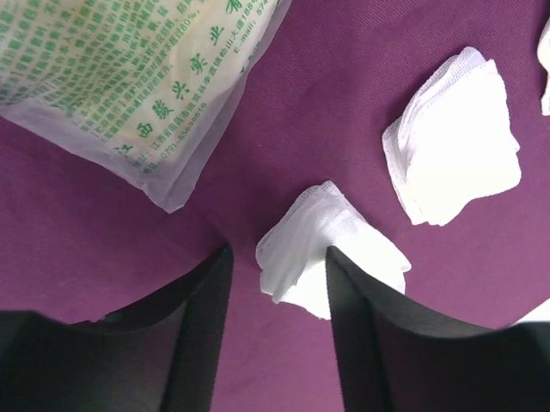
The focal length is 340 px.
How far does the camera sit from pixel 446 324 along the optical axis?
0.224ft

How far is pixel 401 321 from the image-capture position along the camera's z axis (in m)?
0.071

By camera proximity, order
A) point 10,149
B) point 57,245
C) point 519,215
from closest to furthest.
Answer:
point 10,149
point 57,245
point 519,215

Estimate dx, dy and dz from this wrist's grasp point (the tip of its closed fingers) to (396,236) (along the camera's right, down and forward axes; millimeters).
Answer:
(64, -5, 32)

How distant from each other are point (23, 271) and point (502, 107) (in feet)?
0.637

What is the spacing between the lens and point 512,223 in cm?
21.4

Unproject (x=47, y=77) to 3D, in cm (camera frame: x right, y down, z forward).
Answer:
(-4.8, -2.7, 6.8)

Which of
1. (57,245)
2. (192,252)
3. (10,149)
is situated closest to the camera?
(10,149)

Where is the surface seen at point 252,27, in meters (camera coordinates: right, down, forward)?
(-0.007, -0.046, 0.084)

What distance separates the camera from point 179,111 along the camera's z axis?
86 millimetres

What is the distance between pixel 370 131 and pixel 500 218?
0.412ft

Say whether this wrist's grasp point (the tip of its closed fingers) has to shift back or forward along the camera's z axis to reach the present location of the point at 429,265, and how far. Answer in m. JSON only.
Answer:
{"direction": "forward", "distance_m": 0.058}

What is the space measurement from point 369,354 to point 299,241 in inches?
2.39

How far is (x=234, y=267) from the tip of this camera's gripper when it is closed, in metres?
0.022

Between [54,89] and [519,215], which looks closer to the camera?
[54,89]

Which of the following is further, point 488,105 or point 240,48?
point 488,105

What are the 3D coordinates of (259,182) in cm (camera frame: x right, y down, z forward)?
(-0.8, -1.0, 13.4)

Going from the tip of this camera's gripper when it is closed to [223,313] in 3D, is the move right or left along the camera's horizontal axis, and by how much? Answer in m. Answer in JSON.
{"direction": "left", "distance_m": 0.022}

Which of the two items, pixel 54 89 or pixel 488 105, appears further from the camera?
pixel 488 105

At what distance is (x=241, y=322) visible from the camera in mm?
176

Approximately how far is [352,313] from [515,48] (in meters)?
0.131

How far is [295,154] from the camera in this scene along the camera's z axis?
0.433 feet

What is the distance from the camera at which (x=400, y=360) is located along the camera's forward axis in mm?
60

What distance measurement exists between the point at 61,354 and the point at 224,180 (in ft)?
0.302

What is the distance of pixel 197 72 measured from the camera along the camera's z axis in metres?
0.081

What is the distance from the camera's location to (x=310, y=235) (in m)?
0.135

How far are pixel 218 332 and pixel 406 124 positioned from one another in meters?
0.106
